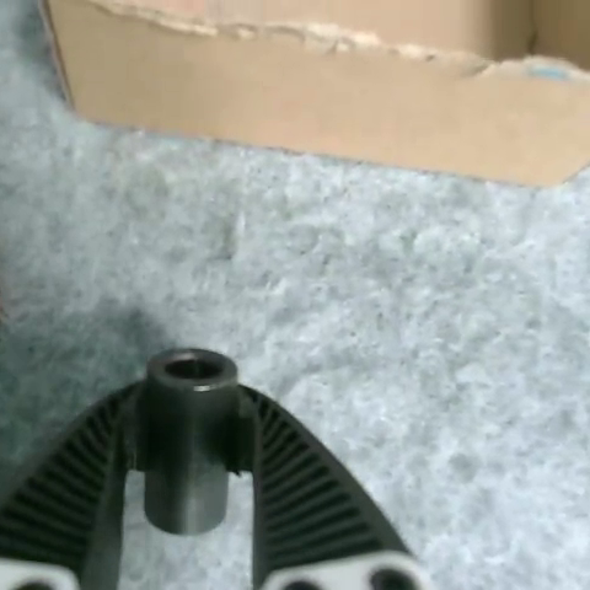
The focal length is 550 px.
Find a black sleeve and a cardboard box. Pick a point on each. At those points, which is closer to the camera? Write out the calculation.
Black sleeve: at (186, 461), depth ≈ 11.1 cm
Cardboard box: at (302, 105), depth ≈ 13.9 cm
Compare the depths: 11.1 < 13.9
Closer: black sleeve
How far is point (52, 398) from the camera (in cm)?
13.8
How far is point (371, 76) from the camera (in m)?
0.126
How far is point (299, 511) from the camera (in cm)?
8.8
